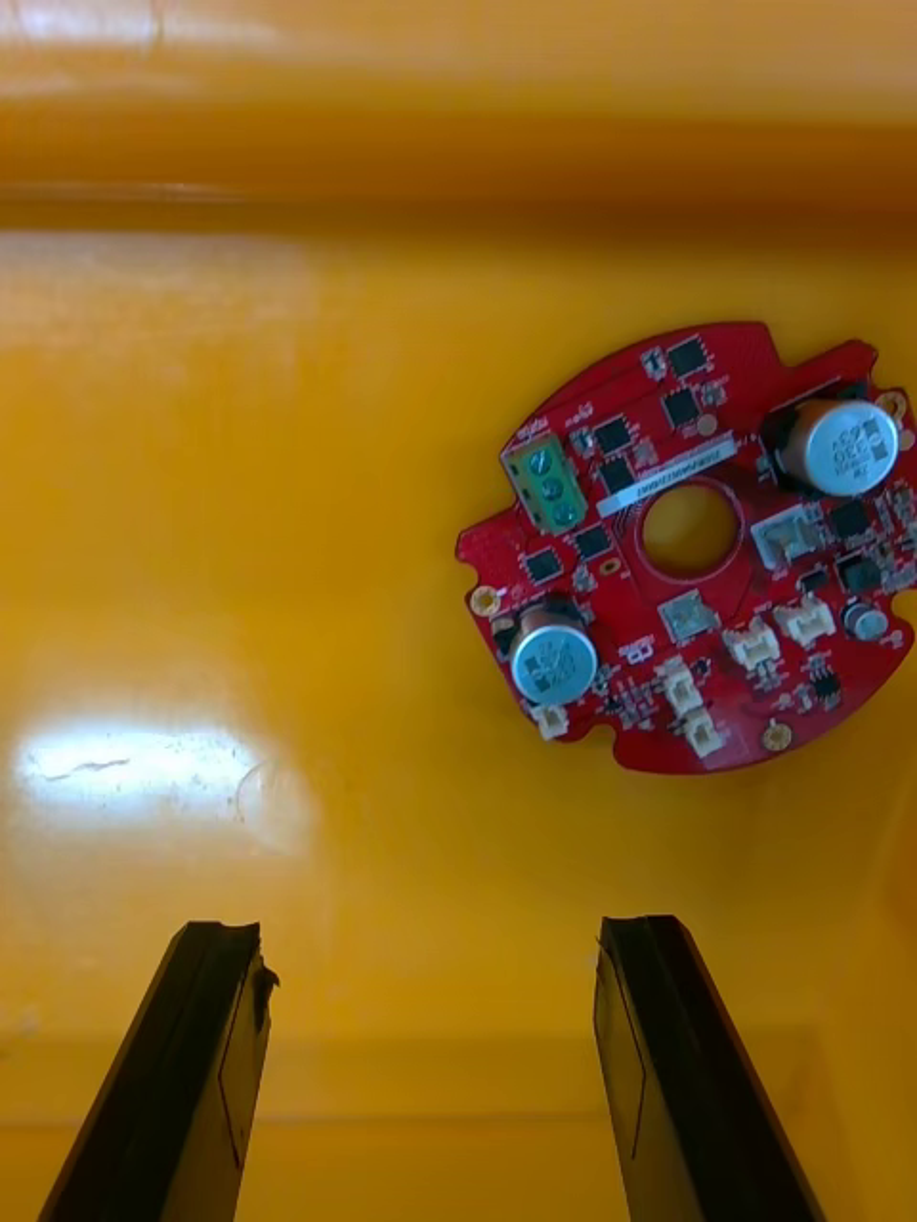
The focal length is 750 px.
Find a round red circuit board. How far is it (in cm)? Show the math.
Position in the image: (686, 554)
Edge pixels: (686, 329), (686, 772)
Size in the image = 772 − 329 = 443 px
Real size ≈ 8.9 cm
Depth = focal length × real size ÷ size in the image = 750 × 8.9 ÷ 443 = 15.1 cm
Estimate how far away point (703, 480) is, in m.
0.142
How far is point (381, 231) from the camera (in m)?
0.129
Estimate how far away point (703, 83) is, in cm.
6.8
